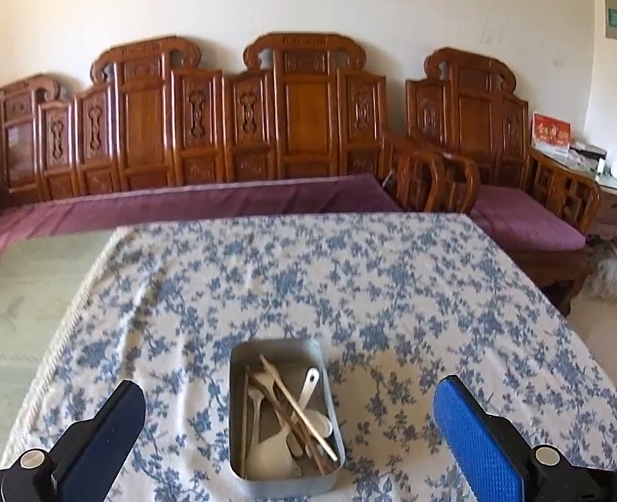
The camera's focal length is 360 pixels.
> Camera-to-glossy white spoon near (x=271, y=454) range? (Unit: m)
0.355
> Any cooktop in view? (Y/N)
N
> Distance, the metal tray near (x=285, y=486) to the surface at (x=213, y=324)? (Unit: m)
0.321
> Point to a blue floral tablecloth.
(x=409, y=304)
